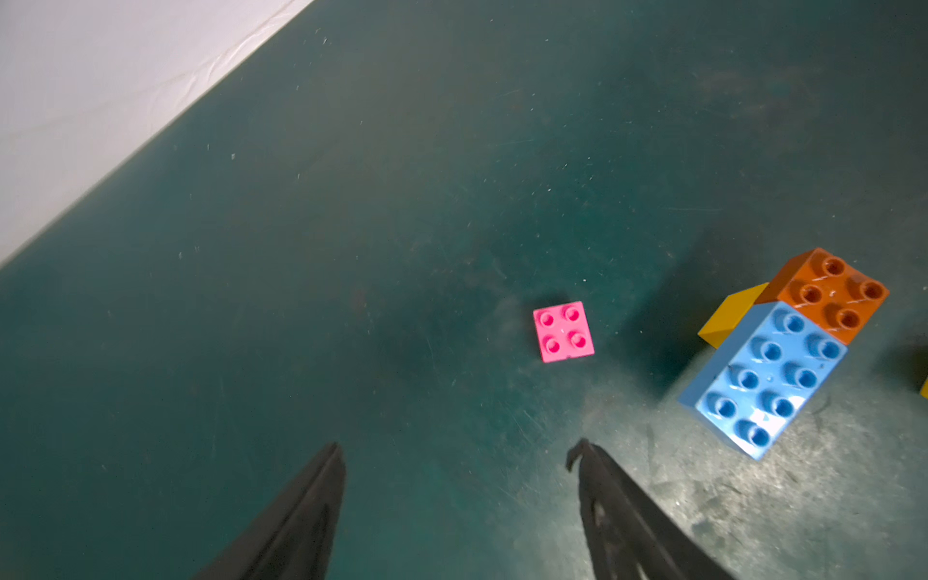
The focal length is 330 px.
Drawing a vertical line through the pink square studded plastic brick at pixel [562, 329], how many of the blue brick at pixel [778, 355] and the pink square studded plastic brick at pixel [562, 329] lie strictly to its right in the picture: one or none?

one

So that the arms' paths don't cross, which object should the right-hand arm in the image handle, the pink square studded plastic brick at pixel [562, 329] or the blue brick at pixel [778, 355]?

the blue brick

